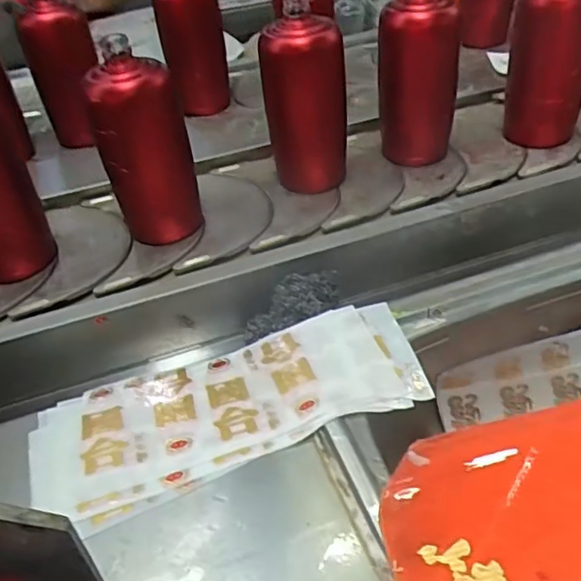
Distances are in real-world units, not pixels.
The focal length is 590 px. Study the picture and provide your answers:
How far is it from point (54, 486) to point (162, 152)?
0.300m

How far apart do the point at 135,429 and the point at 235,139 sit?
39.3cm

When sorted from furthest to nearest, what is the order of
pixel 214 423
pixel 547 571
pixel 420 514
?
1. pixel 214 423
2. pixel 420 514
3. pixel 547 571

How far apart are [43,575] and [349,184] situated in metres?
0.478

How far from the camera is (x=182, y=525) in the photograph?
39.3 centimetres

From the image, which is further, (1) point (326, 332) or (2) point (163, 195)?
(2) point (163, 195)

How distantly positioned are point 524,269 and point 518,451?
20.8cm

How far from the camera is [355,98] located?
780 millimetres

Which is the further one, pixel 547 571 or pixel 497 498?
pixel 497 498

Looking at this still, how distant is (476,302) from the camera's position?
1.720 feet

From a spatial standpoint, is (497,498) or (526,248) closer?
(497,498)

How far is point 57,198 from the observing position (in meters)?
0.697

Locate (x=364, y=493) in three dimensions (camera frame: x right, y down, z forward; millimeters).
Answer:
(48, 133, 391)

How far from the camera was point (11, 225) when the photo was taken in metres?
0.555

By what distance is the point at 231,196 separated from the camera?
2.175ft

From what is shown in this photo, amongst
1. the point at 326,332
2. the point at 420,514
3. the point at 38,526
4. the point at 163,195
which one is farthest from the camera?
the point at 163,195

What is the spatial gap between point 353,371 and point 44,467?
0.789 ft

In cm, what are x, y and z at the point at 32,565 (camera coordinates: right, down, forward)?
(-12.5, 13.3, 28.8)

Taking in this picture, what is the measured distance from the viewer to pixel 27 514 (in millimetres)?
285

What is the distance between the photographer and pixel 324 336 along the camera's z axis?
49.7 centimetres

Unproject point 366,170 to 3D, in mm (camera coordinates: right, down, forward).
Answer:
(86, -135, 672)

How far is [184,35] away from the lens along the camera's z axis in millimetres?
757

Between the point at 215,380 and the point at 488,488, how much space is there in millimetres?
222
